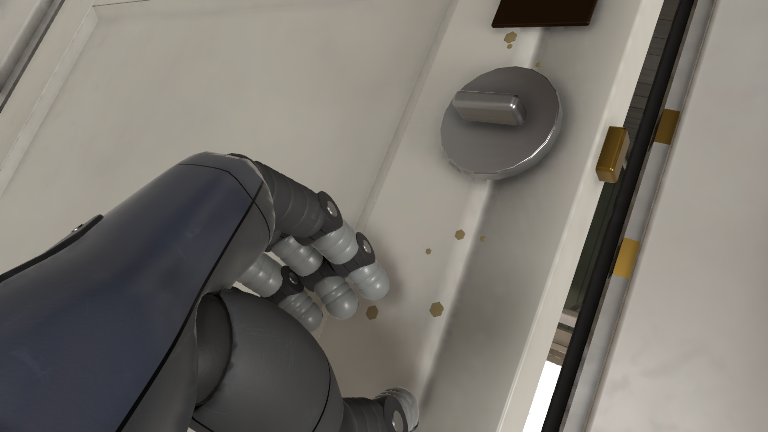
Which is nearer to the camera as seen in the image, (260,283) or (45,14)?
(260,283)

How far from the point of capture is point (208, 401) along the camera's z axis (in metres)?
0.092

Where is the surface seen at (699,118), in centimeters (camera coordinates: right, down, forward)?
(25.2, -7.8, 38.9)

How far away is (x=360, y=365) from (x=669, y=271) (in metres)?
0.257

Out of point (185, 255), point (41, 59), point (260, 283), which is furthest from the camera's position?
point (41, 59)

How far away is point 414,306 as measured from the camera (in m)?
0.240

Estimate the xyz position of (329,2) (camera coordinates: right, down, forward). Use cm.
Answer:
(-4.3, -17.0, 38.6)

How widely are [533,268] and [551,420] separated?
0.255 metres

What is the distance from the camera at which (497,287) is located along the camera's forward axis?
0.729ft

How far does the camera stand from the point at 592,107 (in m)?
0.230

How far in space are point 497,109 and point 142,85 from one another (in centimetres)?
42.1

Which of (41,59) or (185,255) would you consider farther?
(41,59)

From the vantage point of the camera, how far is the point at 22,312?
70mm

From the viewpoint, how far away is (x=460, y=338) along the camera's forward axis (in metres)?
0.223

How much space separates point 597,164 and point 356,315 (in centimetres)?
14.1

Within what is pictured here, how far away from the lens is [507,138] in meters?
0.238

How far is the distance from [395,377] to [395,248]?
0.065 m

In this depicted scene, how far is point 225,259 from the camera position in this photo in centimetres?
10.6

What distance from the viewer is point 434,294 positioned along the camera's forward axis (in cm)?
23.7

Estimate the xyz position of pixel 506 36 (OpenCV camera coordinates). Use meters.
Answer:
(0.068, -0.100, 0.270)

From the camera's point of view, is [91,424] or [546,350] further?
[546,350]

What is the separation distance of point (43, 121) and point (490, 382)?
650 millimetres

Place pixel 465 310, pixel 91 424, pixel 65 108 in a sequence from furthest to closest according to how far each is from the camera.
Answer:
pixel 65 108 → pixel 465 310 → pixel 91 424
